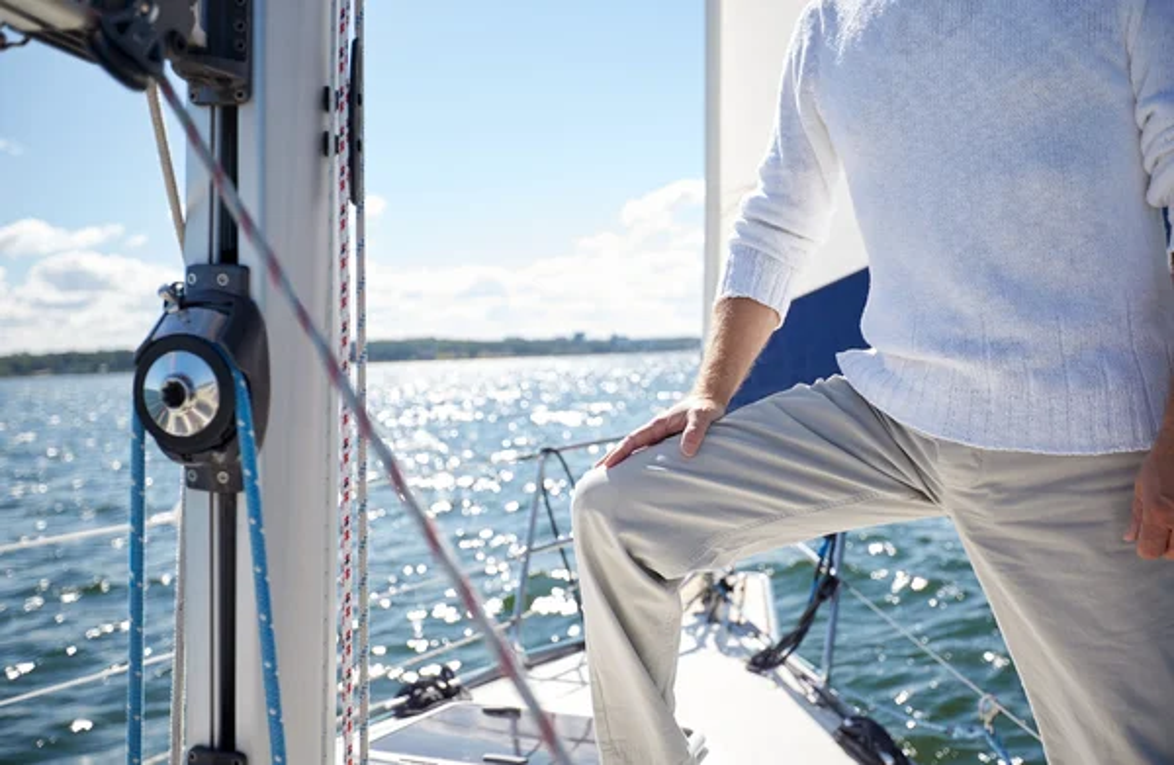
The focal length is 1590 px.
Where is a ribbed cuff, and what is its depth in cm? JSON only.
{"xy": [758, 278], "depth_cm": 209.7}
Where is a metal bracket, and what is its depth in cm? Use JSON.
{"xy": [204, 374], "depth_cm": 168.0}
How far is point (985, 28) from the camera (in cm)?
184.2
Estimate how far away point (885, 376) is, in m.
1.954
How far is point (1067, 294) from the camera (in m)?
1.803
